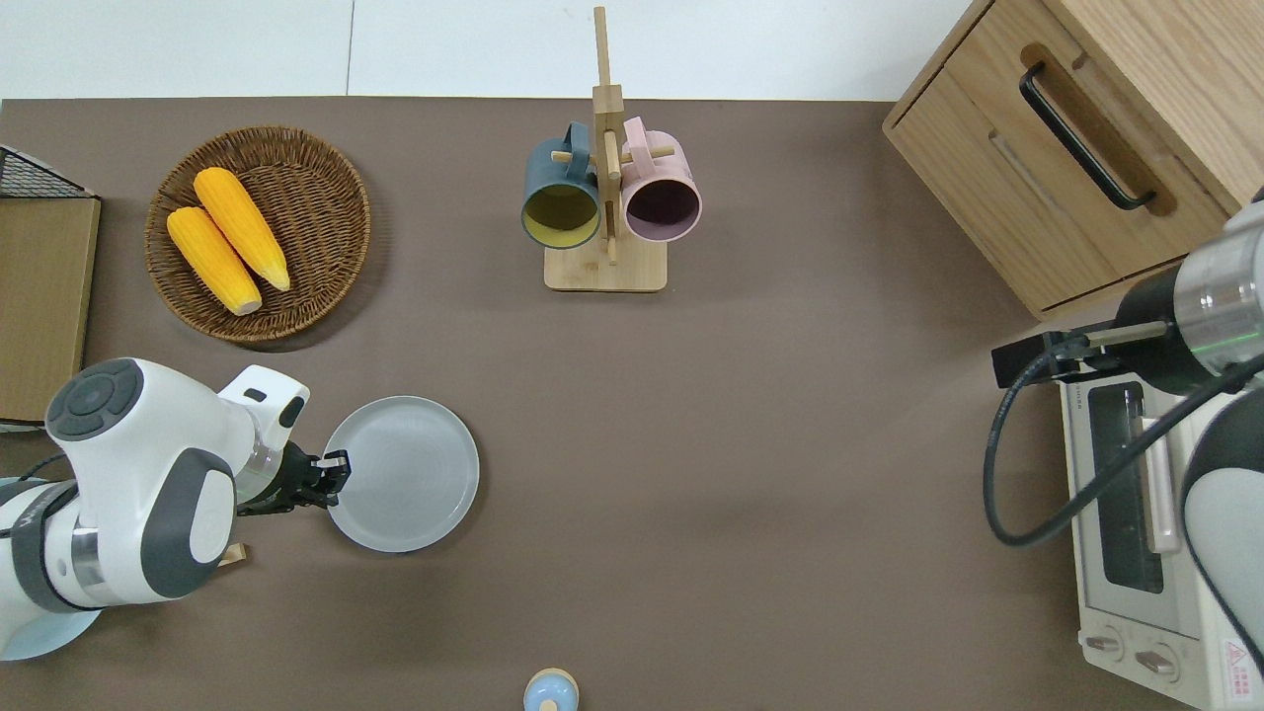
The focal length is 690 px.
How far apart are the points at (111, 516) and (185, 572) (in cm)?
6.2
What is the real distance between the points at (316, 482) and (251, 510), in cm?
7.3
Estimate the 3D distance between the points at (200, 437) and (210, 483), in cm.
4.0
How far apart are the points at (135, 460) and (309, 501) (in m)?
0.295
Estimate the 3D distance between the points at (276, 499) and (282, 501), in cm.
1.2
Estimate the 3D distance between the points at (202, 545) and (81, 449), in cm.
10.4
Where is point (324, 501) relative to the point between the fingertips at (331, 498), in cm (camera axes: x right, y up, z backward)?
0.5, 0.3, 3.0
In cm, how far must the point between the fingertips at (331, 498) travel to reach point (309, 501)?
4.9
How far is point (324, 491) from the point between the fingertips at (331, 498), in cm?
5.5
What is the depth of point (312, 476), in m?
0.715
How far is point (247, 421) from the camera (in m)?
0.601
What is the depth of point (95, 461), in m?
0.474
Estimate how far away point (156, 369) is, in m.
0.514
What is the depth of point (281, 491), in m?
0.666
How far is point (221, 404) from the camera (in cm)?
56.9
